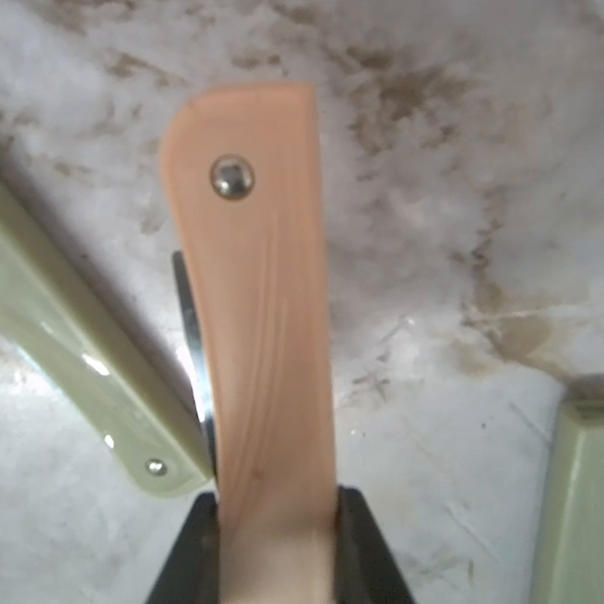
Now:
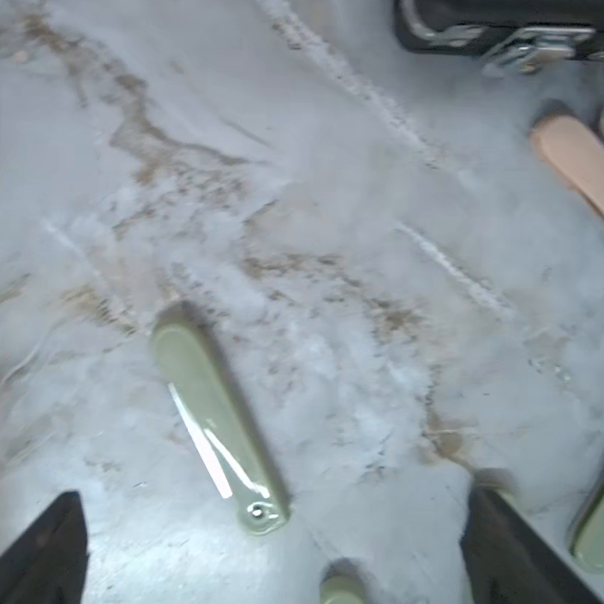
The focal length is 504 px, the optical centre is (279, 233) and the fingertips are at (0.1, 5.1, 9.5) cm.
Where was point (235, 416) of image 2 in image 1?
[75, 321]
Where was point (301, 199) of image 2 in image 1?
out of view
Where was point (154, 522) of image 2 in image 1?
[8, 472]
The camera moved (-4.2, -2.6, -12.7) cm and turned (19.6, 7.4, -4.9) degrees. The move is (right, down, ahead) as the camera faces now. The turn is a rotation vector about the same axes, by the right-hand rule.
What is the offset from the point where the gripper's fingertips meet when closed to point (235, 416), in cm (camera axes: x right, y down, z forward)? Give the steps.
Same point in image 1: (75, 321)
Lens distortion: small
Corrected for the turn = (75, 321) rotated by (-19.6, -7.4, 4.9) degrees = (-56, 506)
Disparity in x = -56 - 235 = -291 px
Pixels from centre = -56 - 279 = -335 px
Depth = (focal length * move right - pixels from centre * move ahead) / disparity = (504 * (-4.2) - (-335) * (-12.7)) / (-291) = (-2116.8 - 4254.5) / (-291) = -6371.3 / (-291) = 21.9 cm
Right of the camera: about -1.9 cm
Down from the camera: about 7.5 cm
Offset = (right, down, depth) - fingertips = (-1.9, 7.5, 21.9) - (0.1, 5.1, 9.5) = (-2.0, 2.4, 12.4) cm
Between the fingers? no
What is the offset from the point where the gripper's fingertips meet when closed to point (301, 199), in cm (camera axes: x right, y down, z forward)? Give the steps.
Same point in image 1: out of view, so can't triangulate
Depth: about 22.9 cm
Right of the camera = (x - centre x) * depth / focal length = (301 - 279) * 22.9 / 504 = 1.0 cm
Down from the camera = (y - centre y) * depth / focal length = (199 - 233) * 22.9 / 504 = -1.5 cm
Offset = (right, down, depth) - fingertips = (1.0, -1.5, 22.9) - (0.1, 5.1, 9.5) = (0.9, -6.6, 13.4) cm
Between the fingers? no
